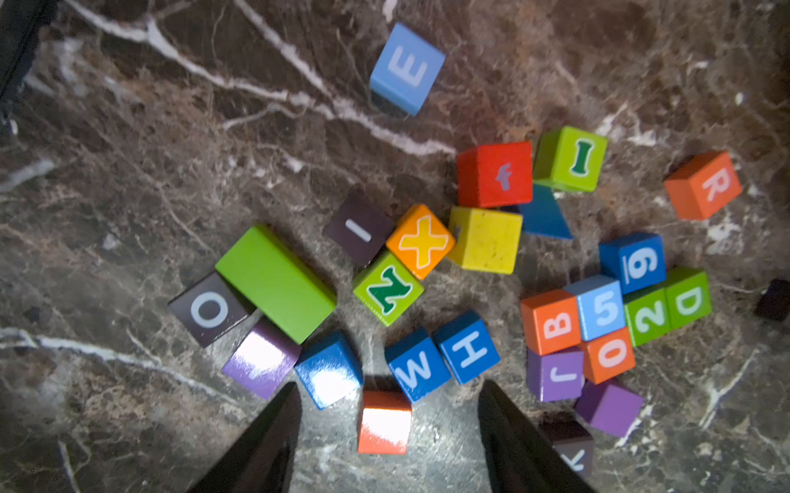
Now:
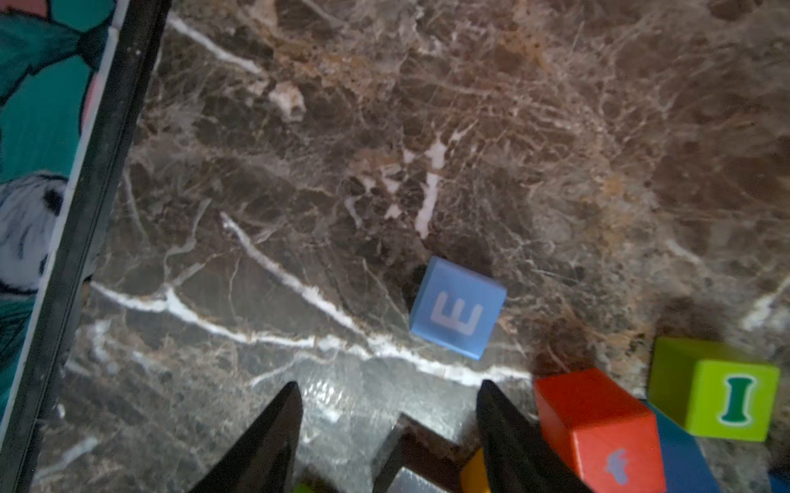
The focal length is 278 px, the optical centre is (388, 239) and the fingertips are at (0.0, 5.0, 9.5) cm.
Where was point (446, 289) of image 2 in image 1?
[402, 45]
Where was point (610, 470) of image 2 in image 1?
[499, 179]
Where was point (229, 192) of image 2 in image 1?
out of view
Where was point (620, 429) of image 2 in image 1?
[509, 148]
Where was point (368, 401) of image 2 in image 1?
[327, 156]
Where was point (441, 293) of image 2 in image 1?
[398, 48]
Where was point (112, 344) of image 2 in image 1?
[83, 66]
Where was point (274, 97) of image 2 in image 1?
out of view
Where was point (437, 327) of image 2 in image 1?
[392, 76]
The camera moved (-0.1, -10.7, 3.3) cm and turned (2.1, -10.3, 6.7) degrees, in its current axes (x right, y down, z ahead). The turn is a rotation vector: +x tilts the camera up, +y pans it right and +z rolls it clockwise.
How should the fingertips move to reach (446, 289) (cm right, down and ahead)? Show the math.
In image 1: (402, 45)
Lens distortion: small
With the camera's turn undone = (402, 45) rotated by (-2.1, 10.3, -6.7) degrees = (430, 53)
Shift in y = 53 - 289 = -236 px
Pixels from centre = 53 - 239 = -186 px
Depth = (focal length * move down - pixels from centre * move ahead) / shift = (278 * (-10.7) - (-186) * 3.3) / (-236) = (-2974.6 - (-613.8)) / (-236) = -2360.8 / (-236) = 10.0 cm
Right of the camera = (x - centre x) * depth / focal length = (446 - 388) * 10.0 / 278 = 2.1 cm
Down from the camera = (y - centre y) * depth / focal length = (289 - 239) * 10.0 / 278 = 1.8 cm
Offset = (right, down, depth) - fingertips = (2.1, 1.8, 10.0) - (0.0, 5.0, 9.5) = (2.1, -3.2, 0.5) cm
Between the fingers? no
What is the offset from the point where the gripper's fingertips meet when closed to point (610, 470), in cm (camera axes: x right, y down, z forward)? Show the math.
In image 1: (499, 179)
Lens distortion: small
With the camera's turn undone = (499, 179) rotated by (-2.1, 10.3, -6.7) degrees = (553, 168)
Shift in y = 168 - 470 = -302 px
Pixels from centre = 168 - 239 = -71 px
Depth = (focal length * move down - pixels from centre * move ahead) / shift = (278 * (-10.7) - (-71) * 3.3) / (-302) = (-2974.6 - (-234.3)) / (-302) = -2740.3 / (-302) = 9.1 cm
Right of the camera: about 7.3 cm
Down from the camera: about 7.1 cm
Offset = (right, down, depth) - fingertips = (7.3, 7.1, 9.1) - (0.0, 5.0, 9.5) = (7.3, 2.1, -0.4) cm
Between the fingers? no
